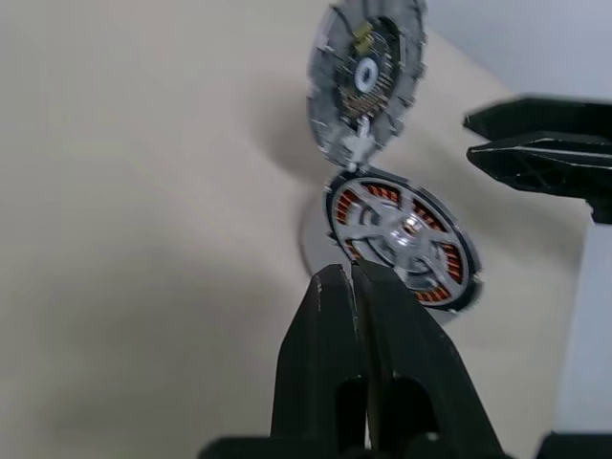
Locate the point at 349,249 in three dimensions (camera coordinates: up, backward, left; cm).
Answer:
(-0.8, -17.2, -2.0)

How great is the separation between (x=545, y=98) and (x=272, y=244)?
0.153 m

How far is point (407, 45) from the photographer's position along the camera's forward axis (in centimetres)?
17.7

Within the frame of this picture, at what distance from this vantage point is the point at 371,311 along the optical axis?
2.84 inches

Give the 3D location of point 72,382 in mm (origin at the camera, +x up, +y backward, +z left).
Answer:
(-46, -114, 72)

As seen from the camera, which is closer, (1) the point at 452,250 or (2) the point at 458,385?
(2) the point at 458,385

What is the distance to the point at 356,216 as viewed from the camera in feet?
0.585

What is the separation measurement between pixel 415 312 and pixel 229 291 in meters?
0.097

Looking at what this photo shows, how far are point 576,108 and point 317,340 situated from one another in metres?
0.190

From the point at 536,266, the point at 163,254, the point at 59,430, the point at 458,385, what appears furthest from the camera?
the point at 536,266

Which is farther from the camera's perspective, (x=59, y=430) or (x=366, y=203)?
(x=366, y=203)

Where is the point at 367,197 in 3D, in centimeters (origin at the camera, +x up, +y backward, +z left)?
(1.7, -18.2, -3.0)

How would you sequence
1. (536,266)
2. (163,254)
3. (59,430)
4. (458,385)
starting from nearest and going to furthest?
1. (458,385)
2. (59,430)
3. (163,254)
4. (536,266)

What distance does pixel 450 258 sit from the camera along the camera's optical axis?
17.8cm

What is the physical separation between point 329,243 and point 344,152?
0.045 m

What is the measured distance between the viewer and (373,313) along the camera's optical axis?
7.1cm

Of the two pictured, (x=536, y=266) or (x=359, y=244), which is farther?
(x=536, y=266)

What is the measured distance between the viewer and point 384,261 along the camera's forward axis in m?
0.172

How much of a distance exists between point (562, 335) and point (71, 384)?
10.50 inches

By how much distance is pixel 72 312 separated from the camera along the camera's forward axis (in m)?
0.126

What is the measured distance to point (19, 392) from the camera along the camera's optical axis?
0.353ft

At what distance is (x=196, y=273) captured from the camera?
153mm
